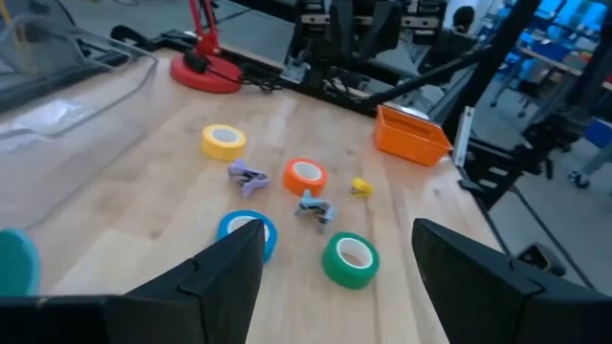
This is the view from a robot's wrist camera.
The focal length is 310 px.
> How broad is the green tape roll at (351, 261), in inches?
~2.3in
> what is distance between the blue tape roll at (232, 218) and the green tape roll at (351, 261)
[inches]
~5.5in
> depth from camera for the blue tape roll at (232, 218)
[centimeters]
~33.2cm
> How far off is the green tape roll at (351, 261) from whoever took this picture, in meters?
~0.344m
